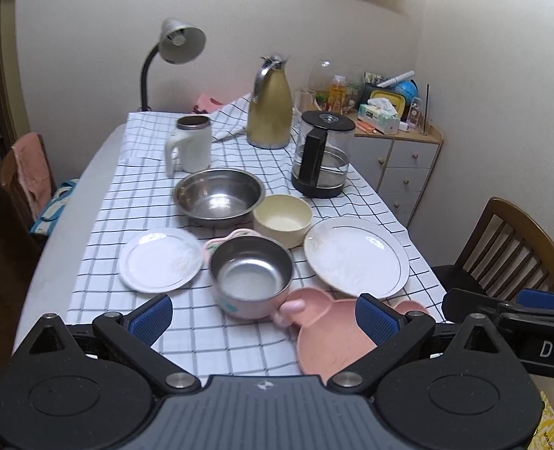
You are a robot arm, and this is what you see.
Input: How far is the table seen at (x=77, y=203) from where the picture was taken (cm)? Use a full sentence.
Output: The table seen at (x=77, y=203) is at a depth of 56.2 centimeters.
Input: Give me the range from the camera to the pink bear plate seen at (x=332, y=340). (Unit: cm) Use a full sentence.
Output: The distance from the camera to the pink bear plate seen at (x=332, y=340) is 38.7 centimeters.
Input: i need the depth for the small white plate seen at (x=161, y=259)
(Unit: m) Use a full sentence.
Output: From the viewpoint of this photo, the small white plate seen at (x=161, y=259) is 0.464 meters away.
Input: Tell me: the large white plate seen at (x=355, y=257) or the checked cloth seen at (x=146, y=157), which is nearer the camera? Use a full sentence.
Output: The nearer to the camera, of the large white plate seen at (x=355, y=257) and the checked cloth seen at (x=146, y=157), is the large white plate.
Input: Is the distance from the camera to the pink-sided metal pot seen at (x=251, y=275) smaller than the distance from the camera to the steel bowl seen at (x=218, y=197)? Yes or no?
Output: yes
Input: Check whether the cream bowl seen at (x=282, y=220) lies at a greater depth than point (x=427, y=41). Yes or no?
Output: no
